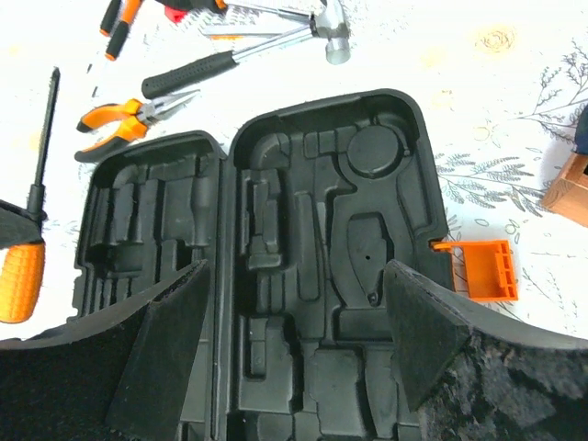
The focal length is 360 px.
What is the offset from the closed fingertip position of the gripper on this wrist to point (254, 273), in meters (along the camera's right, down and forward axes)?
(-0.031, 0.017, 0.116)

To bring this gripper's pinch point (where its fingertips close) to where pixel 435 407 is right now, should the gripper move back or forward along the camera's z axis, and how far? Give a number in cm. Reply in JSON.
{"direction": "back", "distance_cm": 5.5}

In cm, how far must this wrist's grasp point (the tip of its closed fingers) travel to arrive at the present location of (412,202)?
10.5

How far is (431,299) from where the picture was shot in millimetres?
99

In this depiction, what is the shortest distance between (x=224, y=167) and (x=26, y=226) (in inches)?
5.71

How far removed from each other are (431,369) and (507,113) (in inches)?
8.22

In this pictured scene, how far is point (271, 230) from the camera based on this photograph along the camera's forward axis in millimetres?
254

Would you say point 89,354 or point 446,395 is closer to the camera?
point 89,354

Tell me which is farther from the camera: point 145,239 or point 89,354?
point 145,239

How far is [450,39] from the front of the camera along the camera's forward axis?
264 mm

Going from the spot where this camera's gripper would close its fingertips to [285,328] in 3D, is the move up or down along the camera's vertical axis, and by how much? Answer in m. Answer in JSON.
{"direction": "down", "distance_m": 0.050}

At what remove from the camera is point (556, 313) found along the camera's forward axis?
0.203m

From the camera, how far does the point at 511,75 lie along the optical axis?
242mm

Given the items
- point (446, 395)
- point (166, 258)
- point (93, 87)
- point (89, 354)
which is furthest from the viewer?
point (93, 87)

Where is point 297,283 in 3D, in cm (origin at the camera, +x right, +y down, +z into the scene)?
(0.0, 4.2, 25.7)

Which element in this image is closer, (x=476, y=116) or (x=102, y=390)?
(x=102, y=390)

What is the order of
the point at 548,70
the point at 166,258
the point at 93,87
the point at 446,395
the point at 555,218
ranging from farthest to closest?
1. the point at 93,87
2. the point at 166,258
3. the point at 548,70
4. the point at 555,218
5. the point at 446,395

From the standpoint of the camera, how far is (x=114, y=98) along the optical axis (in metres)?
0.395

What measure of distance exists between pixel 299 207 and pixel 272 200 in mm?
21

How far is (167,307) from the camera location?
10.2cm

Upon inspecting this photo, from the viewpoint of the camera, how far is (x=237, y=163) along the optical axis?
0.276 metres

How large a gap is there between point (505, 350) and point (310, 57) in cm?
29.8

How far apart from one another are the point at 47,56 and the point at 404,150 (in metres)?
0.489

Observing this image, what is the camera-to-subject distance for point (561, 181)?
17.8 cm

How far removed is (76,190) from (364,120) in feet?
1.032

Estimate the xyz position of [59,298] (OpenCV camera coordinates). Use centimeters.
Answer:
(-23.9, 7.4, 35.8)

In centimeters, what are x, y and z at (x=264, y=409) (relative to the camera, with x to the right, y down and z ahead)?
(-2.1, 11.7, 22.7)
